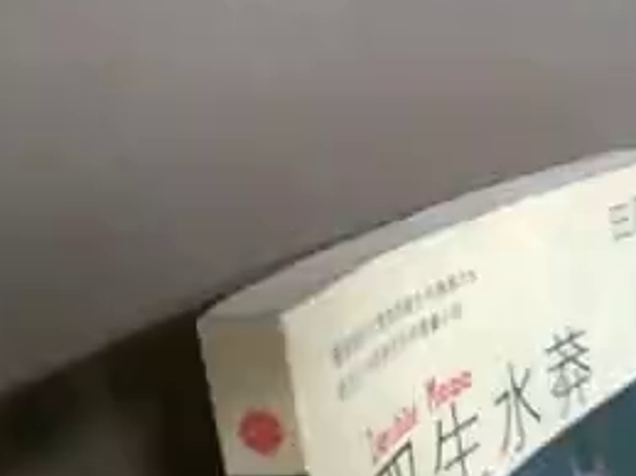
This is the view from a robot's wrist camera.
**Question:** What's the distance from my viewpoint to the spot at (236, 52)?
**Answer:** 17.9 cm.

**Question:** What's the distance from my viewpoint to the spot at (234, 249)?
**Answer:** 17.6 cm.

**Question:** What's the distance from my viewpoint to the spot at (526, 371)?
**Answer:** 16.1 cm.

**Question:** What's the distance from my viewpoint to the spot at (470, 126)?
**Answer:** 21.5 cm.

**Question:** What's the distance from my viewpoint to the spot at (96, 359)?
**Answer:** 15.9 cm.

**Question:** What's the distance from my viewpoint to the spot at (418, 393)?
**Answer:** 13.7 cm.

